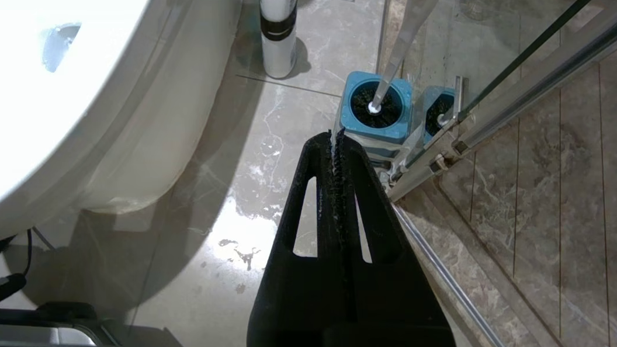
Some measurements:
How far does the white cleaner bottle near <278, 18> lie from the point of view of this shot (cm)? Tell me briefly.
I'd estimate 58.2 centimetres.
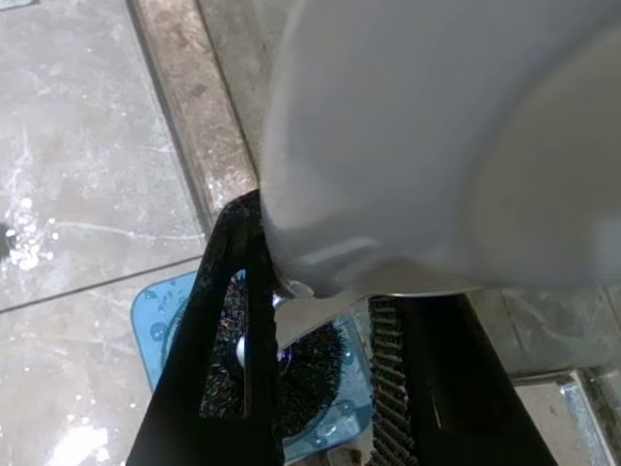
How far does the surface at <239, 89> lie from the point of view of this shot (cm)? Tell me briefly.
I'd estimate 49.9 centimetres.
